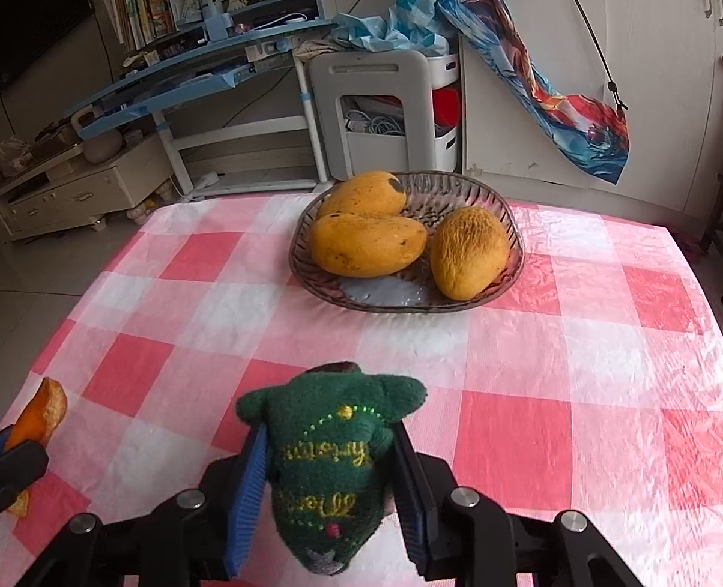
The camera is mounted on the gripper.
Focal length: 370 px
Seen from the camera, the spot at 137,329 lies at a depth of 8.5in.
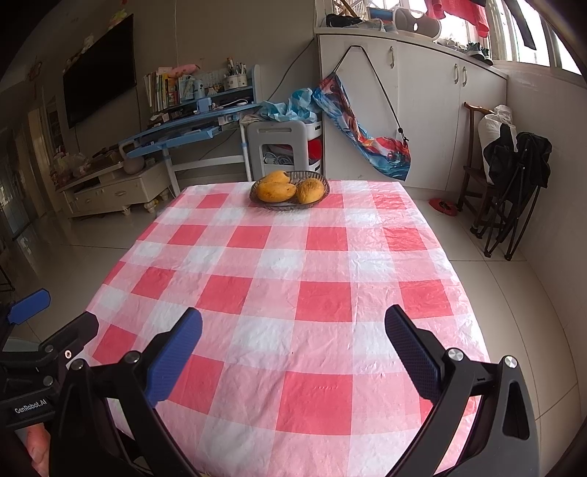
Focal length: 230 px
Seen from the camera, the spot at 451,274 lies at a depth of 9.0in.
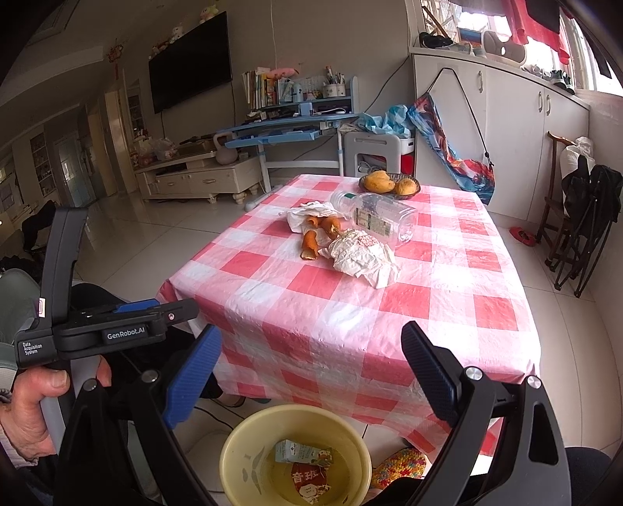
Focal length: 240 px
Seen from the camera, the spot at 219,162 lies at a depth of 60.9in.
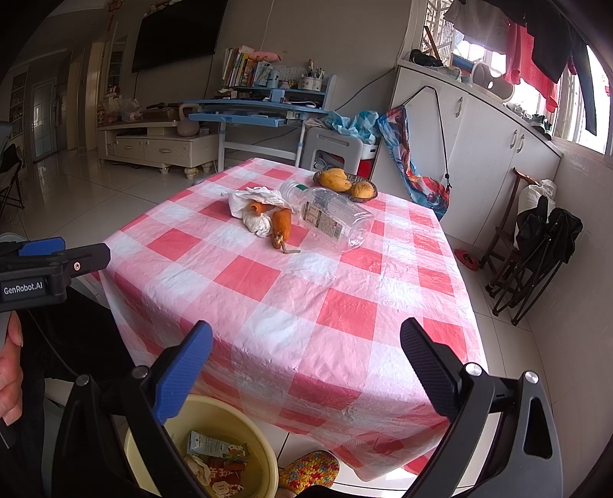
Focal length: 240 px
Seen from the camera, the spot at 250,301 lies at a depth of 8.5in.
